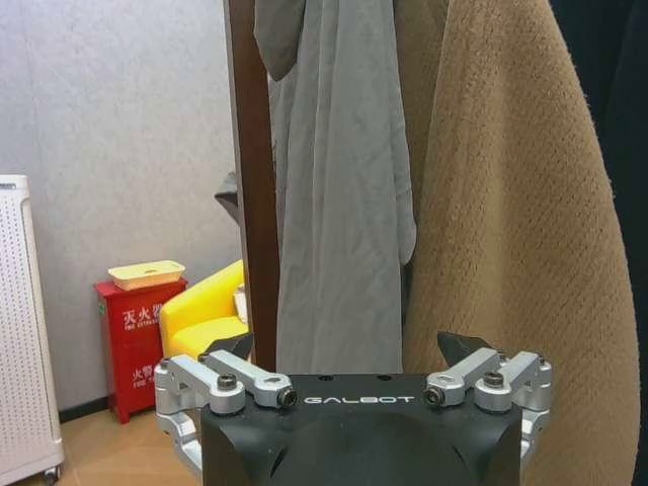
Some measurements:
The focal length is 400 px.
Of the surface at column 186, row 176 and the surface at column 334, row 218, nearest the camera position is the surface at column 334, row 218.
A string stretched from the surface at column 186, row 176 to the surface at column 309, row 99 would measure 1795 millimeters.
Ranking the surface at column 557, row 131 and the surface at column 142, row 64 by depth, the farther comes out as the surface at column 142, row 64.
